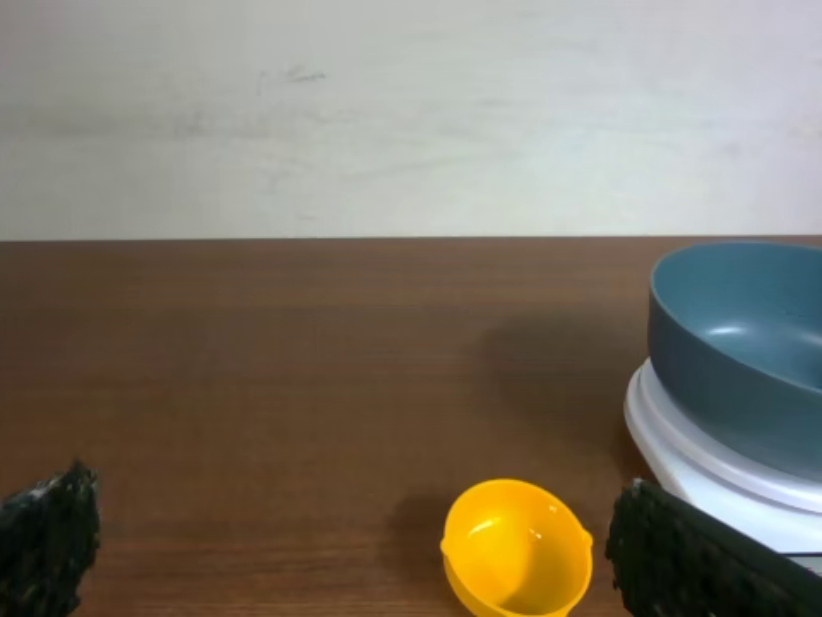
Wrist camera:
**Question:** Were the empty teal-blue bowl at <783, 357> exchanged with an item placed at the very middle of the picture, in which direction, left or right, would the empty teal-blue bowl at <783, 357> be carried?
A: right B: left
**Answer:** B

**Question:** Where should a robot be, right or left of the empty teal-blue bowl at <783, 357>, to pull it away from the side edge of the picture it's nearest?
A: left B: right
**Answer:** A

